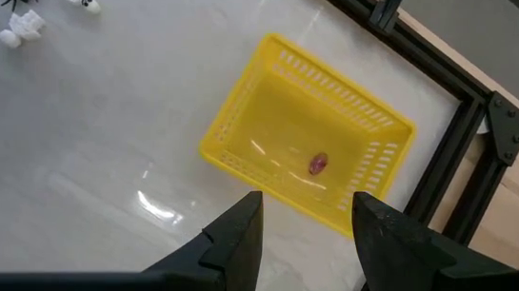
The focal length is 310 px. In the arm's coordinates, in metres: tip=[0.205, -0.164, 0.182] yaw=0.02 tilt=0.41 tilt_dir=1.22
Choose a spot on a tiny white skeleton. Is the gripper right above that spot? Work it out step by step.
Tiny white skeleton: pixel (26, 25)
Spot straight below the gripper: (270, 183)
Gap right in the picture ≈ -0.197 m
Gap up in the picture ≈ 0.128 m
Picture right, in the arm's axes = (cos(yaw), sin(yaw)) = (cos(0.02), sin(0.02)) = (1.000, 0.020)
Picture up, in the arm's axes = (-sin(yaw), cos(yaw)) = (-0.020, 1.000)
Move = gap right × picture right + gap up × picture up = -0.197 × (1.000, 0.020) + 0.128 × (-0.020, 1.000) = (-0.200, 0.124) m
Target = tip + move = (0.205, -0.164) + (-0.200, 0.124) = (0.005, -0.040) m
Distance to move = √((-0.200)² + 0.124²) = 0.235 m
Lined up (within 0.02 m)? 0.235 ≥ 0.02, so no
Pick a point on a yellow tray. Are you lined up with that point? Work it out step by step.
Yellow tray: pixel (297, 114)
Spot straight below the gripper: (270, 183)
Gap right in the picture ≈ 0.029 m
Gap up in the picture ≈ 0.065 m
Picture right, in the arm's axes = (cos(yaw), sin(yaw)) = (cos(0.02), sin(0.02)) = (1.000, 0.020)
Picture up, in the arm's axes = (-sin(yaw), cos(yaw)) = (-0.020, 1.000)
Move = gap right × picture right + gap up × picture up = 0.029 × (1.000, 0.020) + 0.065 × (-0.020, 1.000) = (0.028, 0.066) m
Target = tip + move = (0.205, -0.164) + (0.028, 0.066) = (0.233, -0.098) m
Distance to move = √(0.028² + 0.066²) = 0.072 m
Lined up (within 0.02 m)? 0.072 ≥ 0.02, so no
